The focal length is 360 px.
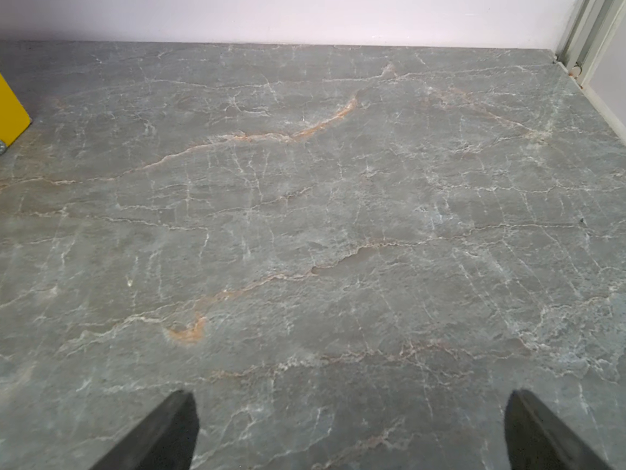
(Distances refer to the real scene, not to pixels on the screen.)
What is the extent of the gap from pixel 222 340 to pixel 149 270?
0.062 m

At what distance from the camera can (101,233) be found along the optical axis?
0.234 meters

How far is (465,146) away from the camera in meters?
0.269

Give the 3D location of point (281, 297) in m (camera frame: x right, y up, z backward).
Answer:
(-0.016, -0.030, -0.200)

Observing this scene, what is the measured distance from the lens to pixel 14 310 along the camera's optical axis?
20.6cm

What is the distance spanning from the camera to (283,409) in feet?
0.550

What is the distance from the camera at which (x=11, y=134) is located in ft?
0.938

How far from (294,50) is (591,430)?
36.9cm

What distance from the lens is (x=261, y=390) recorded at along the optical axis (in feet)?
0.568

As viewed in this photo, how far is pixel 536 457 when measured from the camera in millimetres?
80

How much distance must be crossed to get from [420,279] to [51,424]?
181 mm

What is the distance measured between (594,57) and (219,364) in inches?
17.54

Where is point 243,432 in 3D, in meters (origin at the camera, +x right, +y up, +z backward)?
(-0.028, -0.077, -0.164)

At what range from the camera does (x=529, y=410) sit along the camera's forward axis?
8.4 centimetres

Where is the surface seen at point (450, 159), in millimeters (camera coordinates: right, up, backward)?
(103, 53, -260)

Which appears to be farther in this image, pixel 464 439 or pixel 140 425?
pixel 464 439

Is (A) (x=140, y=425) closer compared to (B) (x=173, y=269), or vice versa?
(A) (x=140, y=425)

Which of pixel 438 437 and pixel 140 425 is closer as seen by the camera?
pixel 140 425

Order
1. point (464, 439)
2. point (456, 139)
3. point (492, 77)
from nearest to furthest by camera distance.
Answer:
point (464, 439)
point (456, 139)
point (492, 77)

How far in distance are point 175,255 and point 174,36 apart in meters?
0.302

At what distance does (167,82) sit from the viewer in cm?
33.9

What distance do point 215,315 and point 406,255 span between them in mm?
110

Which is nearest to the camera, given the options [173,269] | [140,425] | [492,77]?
[140,425]
